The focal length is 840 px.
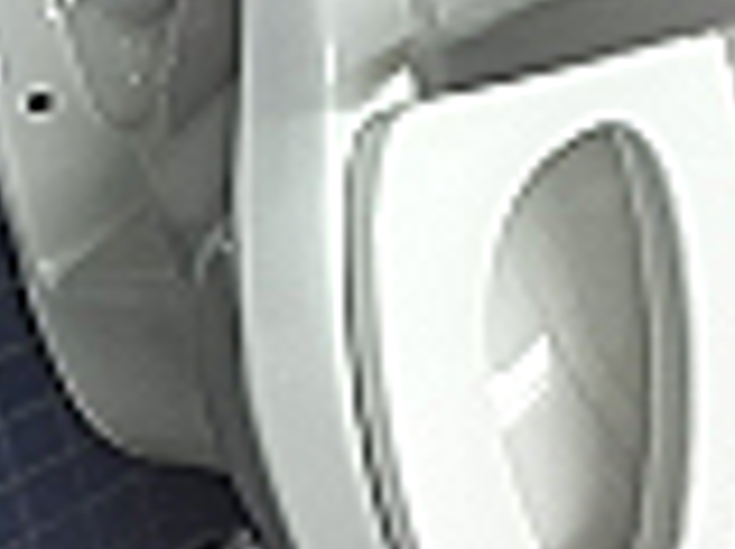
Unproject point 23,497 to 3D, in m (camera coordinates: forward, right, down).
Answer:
(0.693, -0.288, 0.186)

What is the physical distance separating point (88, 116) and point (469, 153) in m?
0.440

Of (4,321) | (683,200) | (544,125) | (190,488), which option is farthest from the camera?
(190,488)

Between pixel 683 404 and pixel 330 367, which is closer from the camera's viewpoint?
pixel 330 367

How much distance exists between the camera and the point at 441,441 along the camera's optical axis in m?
0.376

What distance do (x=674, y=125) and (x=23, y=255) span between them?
0.500 metres

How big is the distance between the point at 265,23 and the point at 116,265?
0.360 metres

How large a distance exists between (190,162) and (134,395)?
25.8 cm

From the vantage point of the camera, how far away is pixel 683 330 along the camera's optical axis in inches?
20.14

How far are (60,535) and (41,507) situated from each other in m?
0.033

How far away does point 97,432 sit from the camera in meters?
0.740

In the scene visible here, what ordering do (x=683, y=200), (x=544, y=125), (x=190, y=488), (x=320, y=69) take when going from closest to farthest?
(x=320, y=69), (x=544, y=125), (x=683, y=200), (x=190, y=488)

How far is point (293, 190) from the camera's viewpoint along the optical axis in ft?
1.102

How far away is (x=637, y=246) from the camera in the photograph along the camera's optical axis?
51.4 centimetres

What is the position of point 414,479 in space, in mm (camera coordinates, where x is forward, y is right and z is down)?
(369, 20, 89)

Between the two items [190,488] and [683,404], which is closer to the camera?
[683,404]

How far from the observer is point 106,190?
2.320 ft

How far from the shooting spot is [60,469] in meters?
0.717

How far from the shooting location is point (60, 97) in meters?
0.673

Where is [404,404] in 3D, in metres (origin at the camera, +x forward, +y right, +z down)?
(0.356, 0.015, 0.055)

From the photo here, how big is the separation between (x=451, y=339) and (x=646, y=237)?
0.647 feet

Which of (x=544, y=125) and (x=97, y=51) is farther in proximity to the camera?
(x=97, y=51)

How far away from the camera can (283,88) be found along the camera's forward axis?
33.3cm
